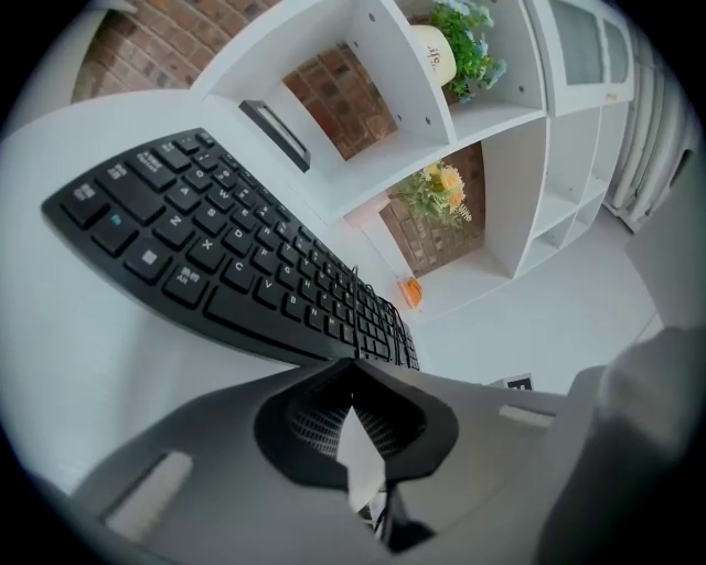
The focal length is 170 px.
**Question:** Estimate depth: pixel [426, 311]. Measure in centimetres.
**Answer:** 80 centimetres

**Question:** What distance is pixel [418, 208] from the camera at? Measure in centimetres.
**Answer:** 35 centimetres

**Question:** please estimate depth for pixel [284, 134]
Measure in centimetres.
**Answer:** 23 centimetres

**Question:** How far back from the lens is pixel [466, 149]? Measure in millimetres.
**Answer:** 447 millimetres

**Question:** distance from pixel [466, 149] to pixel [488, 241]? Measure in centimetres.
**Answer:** 47 centimetres

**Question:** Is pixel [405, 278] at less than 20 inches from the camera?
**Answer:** No

